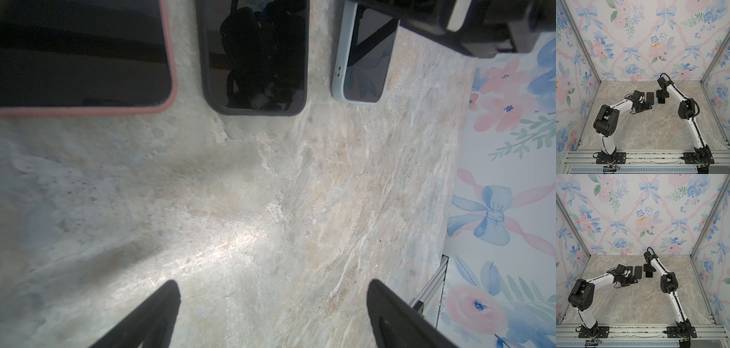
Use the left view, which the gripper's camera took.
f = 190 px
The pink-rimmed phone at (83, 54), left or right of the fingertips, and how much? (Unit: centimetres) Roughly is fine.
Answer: left: 7 cm
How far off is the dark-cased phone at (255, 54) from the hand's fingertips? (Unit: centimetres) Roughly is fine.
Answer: 12 cm
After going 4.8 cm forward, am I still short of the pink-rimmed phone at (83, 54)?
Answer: no
